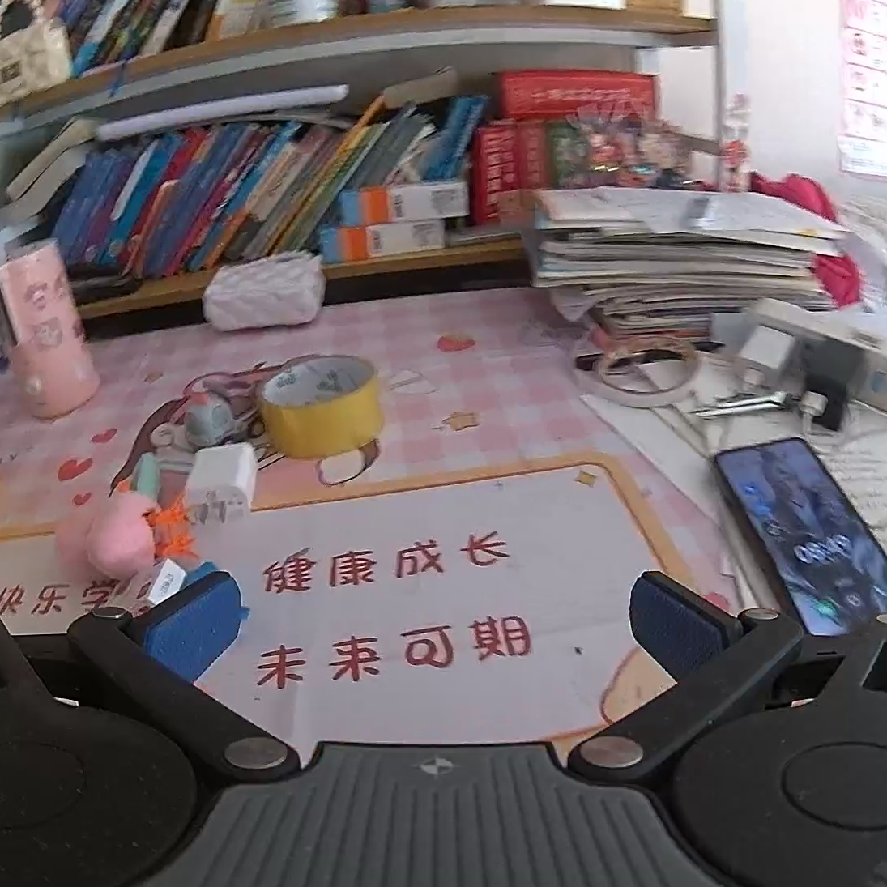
For the tape roll, the width is 8.5 centimeters.
Ranking the phone and the power strip by depth, the farther comes out as the power strip.
The distance from the tape roll at (x=321, y=407) to the power strip at (x=828, y=366) is 37.2 centimeters.
